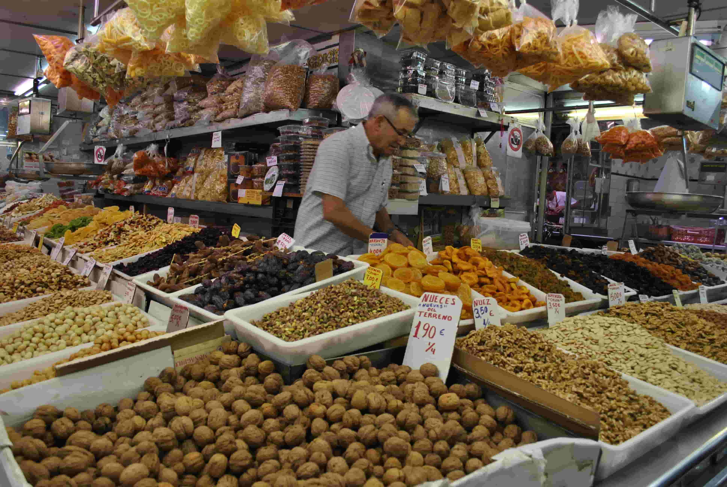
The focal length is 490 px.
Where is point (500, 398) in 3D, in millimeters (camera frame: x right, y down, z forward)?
(329, 371, 1170)

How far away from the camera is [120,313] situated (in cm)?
183

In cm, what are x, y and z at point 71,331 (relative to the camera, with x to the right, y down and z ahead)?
(-101, 30, 168)

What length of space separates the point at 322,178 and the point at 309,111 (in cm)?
65

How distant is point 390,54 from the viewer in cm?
357

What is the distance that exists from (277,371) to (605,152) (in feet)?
14.2

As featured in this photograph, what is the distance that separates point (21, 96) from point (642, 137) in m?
9.85

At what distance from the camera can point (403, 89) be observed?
321 centimetres

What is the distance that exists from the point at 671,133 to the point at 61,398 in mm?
4011

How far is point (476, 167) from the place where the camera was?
3.86 metres

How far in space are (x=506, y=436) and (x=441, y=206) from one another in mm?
3080

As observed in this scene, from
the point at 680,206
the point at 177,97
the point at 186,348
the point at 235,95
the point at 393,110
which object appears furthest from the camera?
the point at 177,97

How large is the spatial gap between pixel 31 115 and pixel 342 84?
453cm

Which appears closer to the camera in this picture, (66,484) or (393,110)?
(66,484)

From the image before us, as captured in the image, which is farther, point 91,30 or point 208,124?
point 91,30

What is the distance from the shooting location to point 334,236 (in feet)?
9.05

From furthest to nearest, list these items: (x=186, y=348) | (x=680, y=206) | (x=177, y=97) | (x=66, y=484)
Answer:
(x=177, y=97) → (x=680, y=206) → (x=186, y=348) → (x=66, y=484)

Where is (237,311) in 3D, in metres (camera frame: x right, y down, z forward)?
(-0.39, 0.21, 1.52)

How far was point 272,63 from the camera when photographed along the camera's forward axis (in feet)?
11.1

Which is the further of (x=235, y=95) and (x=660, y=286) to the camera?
(x=235, y=95)

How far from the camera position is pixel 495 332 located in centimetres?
146

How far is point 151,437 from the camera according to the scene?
979 millimetres

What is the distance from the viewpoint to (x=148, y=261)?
248 centimetres
